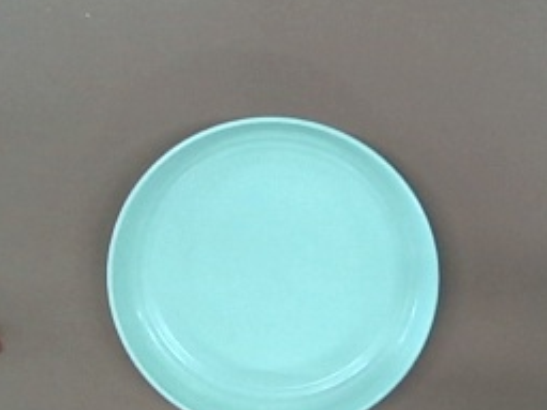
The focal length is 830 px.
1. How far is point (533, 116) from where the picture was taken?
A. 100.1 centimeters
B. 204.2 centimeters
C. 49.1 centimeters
C
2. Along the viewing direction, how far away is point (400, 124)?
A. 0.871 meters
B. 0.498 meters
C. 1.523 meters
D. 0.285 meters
B
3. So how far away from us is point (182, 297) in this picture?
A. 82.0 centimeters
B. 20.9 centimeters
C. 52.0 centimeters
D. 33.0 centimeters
C
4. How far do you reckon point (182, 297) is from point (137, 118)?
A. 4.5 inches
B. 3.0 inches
A
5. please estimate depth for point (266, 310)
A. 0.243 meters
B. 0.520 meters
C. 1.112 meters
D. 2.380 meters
B
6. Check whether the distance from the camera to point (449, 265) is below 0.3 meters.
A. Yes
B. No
B
